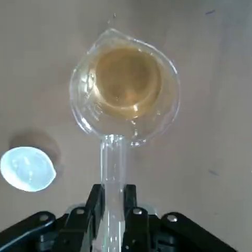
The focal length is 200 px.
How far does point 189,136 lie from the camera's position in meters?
0.266

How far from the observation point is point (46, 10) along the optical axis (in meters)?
0.202

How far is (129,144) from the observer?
26.2 cm

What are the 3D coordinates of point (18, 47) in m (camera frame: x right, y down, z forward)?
(-0.114, -0.083, 0.215)

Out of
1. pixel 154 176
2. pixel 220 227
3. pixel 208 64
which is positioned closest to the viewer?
pixel 208 64

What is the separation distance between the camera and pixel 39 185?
10.38 inches

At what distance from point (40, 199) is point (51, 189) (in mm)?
28

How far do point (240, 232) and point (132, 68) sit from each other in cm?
33.9

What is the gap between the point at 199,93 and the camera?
0.242 m

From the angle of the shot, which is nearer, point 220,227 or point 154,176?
point 154,176

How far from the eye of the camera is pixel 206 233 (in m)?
0.089

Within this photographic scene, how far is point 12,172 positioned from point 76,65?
0.158 metres

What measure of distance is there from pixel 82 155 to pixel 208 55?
195mm

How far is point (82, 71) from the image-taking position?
0.219 m

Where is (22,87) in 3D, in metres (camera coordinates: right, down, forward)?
(-0.118, -0.044, 0.233)

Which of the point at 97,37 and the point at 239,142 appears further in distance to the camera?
the point at 239,142

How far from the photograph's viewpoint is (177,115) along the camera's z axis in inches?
9.97
